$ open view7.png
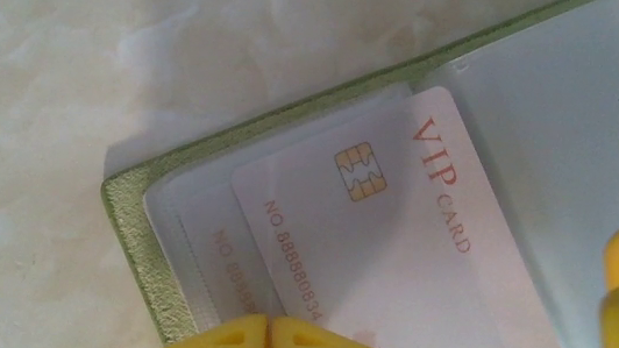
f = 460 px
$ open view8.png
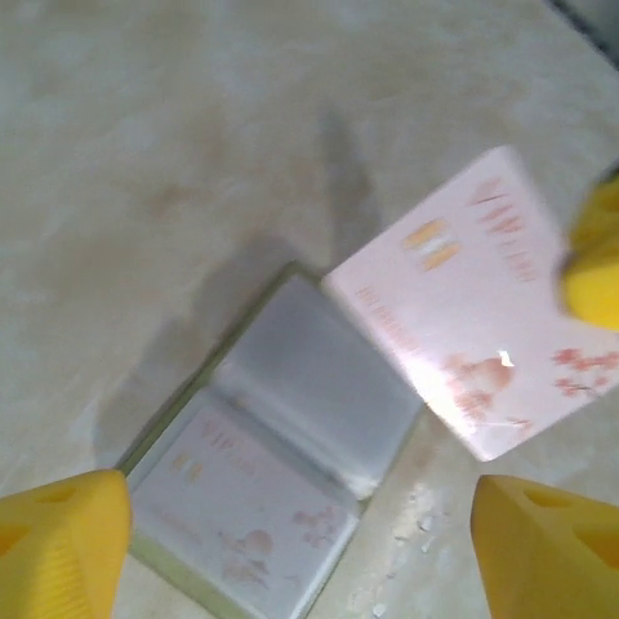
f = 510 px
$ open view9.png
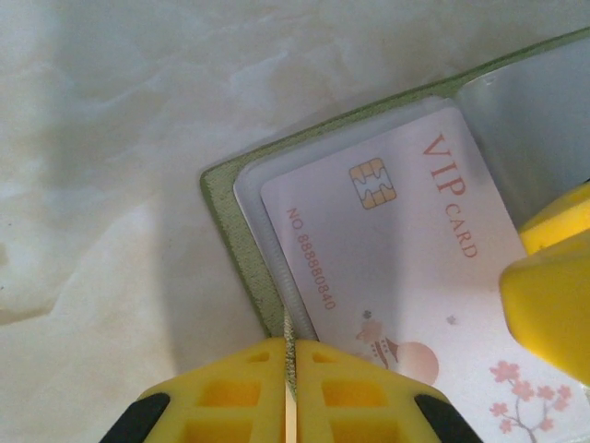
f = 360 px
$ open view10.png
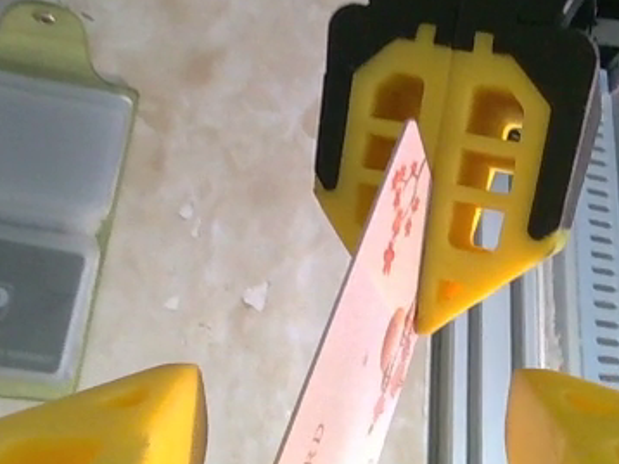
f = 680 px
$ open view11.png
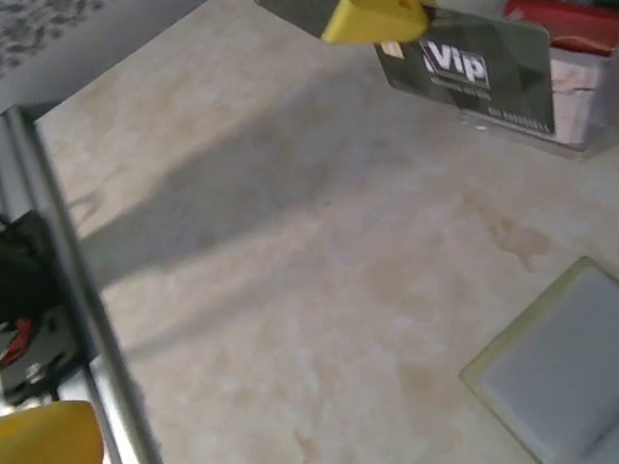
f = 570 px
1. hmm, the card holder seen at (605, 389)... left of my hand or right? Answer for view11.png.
right
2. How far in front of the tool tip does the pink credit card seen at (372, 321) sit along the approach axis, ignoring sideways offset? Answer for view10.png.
around 2.0 centimetres
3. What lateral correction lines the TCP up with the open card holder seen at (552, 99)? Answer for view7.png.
7.4 centimetres to the right
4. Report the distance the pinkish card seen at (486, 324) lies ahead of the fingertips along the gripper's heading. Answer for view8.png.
around 5.4 centimetres
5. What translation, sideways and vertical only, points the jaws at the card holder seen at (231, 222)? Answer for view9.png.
1.6 centimetres to the left and 3.0 centimetres up
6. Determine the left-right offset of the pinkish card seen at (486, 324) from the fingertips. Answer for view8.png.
5.1 centimetres to the right
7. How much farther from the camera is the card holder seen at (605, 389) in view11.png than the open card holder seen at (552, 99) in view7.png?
18.5 centimetres
